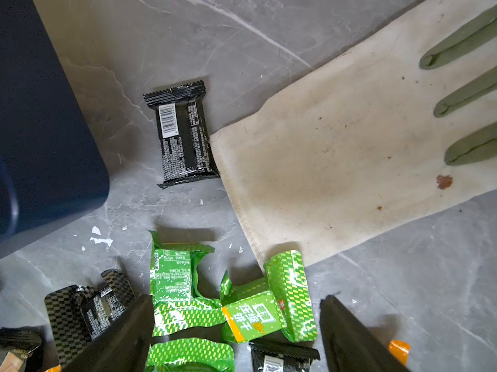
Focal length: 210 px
Up/down to aim the jaws at the box seen at 9,128 (camera frame): Up.
the box seen at 9,128 forward distance from tips along the tool axis: 5 cm.
the box seen at 9,128 left/right of gripper: Left.
